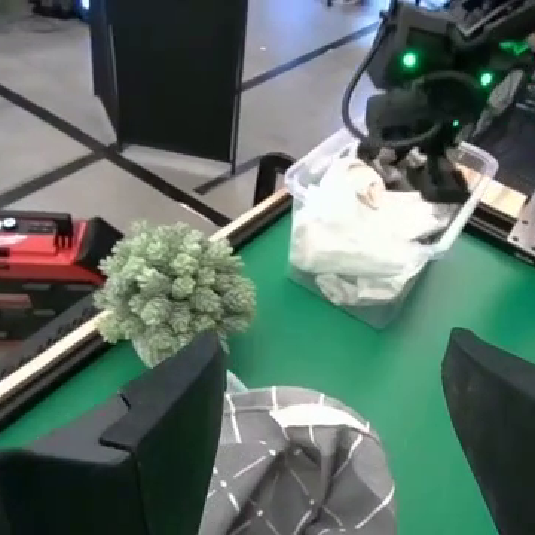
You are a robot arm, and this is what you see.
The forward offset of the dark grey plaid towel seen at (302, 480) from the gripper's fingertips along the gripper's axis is 0.116m.
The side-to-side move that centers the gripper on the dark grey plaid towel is 0.003m to the left.
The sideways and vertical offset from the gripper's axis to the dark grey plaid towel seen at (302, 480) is 0.003m to the left and 0.146m down.
